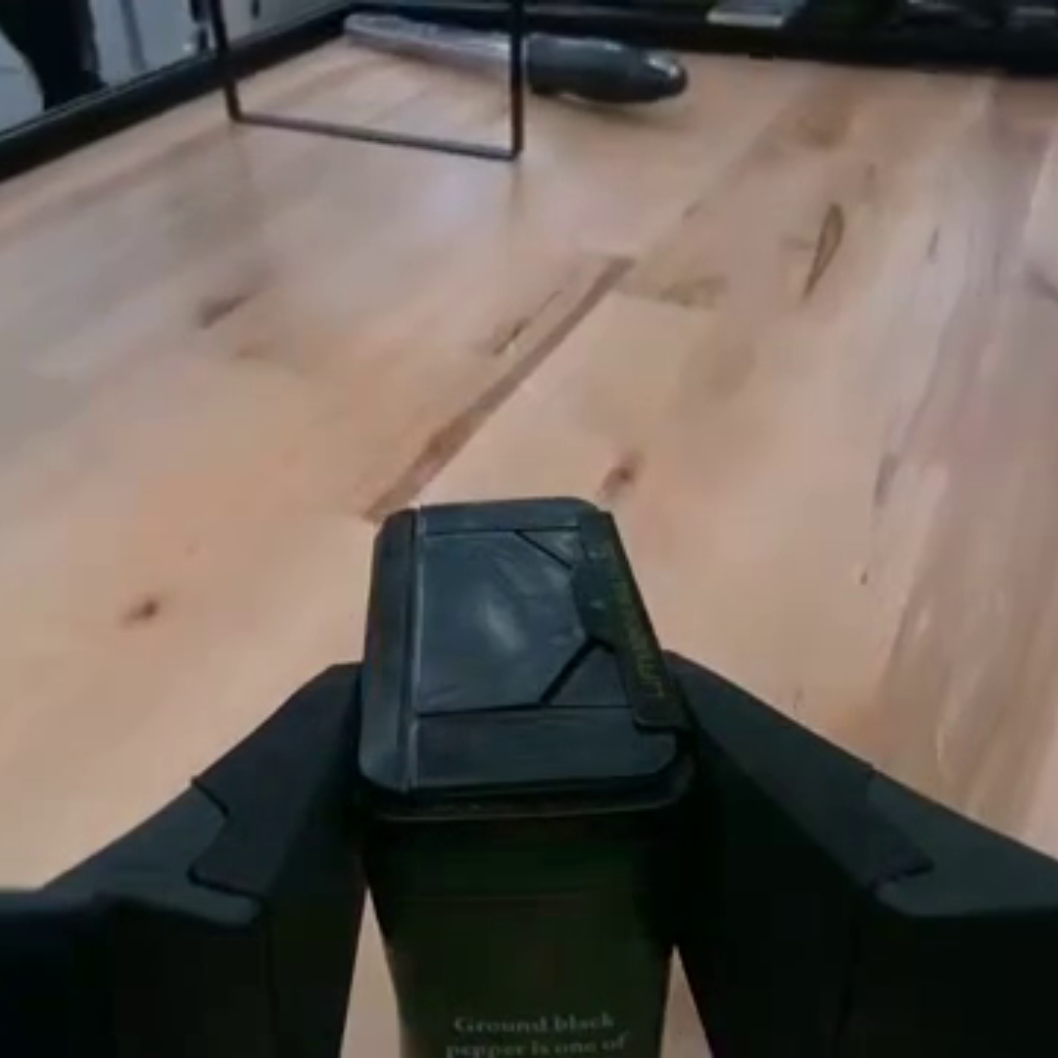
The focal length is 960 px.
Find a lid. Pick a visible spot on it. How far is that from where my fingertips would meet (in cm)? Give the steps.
Where the fingertips would meet: pixel (492, 706), depth ≈ 11.0 cm
Lid: pixel (524, 715), depth ≈ 8.9 cm
Forward = object depth - fingertip depth = 8.9 - 11.0 = -2.1 cm
Right of the fingertips ≈ 0.1 cm
Down from the fingertips ≈ -0.3 cm
Total distance = sqrt(forward^2 + right^2 + down^2) = sqrt((-2.1)^2 + 0.1^2 + (-0.3)^2) = 2.1 cm
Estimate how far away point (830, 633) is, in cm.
23.6
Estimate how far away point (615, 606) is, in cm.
10.2
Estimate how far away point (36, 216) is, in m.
0.446
